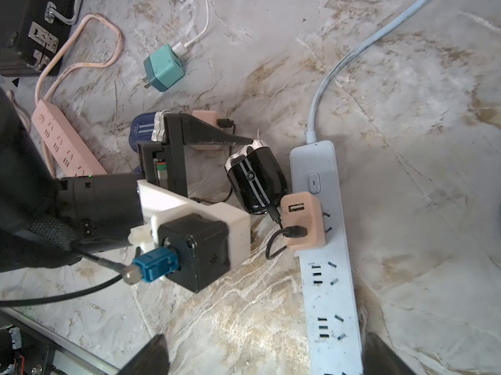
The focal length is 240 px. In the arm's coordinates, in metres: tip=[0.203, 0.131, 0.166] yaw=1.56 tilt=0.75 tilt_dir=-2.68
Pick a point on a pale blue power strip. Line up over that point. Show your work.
Pale blue power strip: pixel (330, 301)
Going straight down, the gripper lands at: (322, 299)
Error right in the picture ≈ 0.007 m
Error up in the picture ≈ -0.002 m
Picture right, in the arm's axes = (cos(yaw), sin(yaw)) = (cos(1.56), sin(1.56)) = (0.011, 1.000)
Picture up, in the arm's axes = (-sin(yaw), cos(yaw)) = (-1.000, 0.011)
Move = error right × picture right + error up × picture up = 0.007 × (0.011, 1.000) + (-0.002) × (-1.000, 0.011) = (0.002, 0.007) m
New position = tip + move = (0.203, 0.131) + (0.002, 0.007) = (0.205, 0.138) m
Distance to move = √(0.002² + 0.007²) = 0.007 m
Lined up already (within 0.02 m)? 0.007 < 0.02, so yes
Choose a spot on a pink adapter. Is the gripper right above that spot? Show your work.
Pink adapter: pixel (302, 220)
Going straight down, the gripper lands at: (322, 299)
Error right in the picture ≈ -0.004 m
Error up in the picture ≈ 0.058 m
Picture right, in the arm's axes = (cos(yaw), sin(yaw)) = (cos(1.56), sin(1.56)) = (0.011, 1.000)
Picture up, in the arm's axes = (-sin(yaw), cos(yaw)) = (-1.000, 0.011)
Move = error right × picture right + error up × picture up = -0.004 × (0.011, 1.000) + 0.058 × (-1.000, 0.011) = (-0.058, -0.003) m
New position = tip + move = (0.203, 0.131) + (-0.058, -0.003) = (0.145, 0.128) m
Distance to move = √((-0.058)² + (-0.003)²) = 0.058 m
Lined up (within 0.02 m)? 0.058 ≥ 0.02, so no
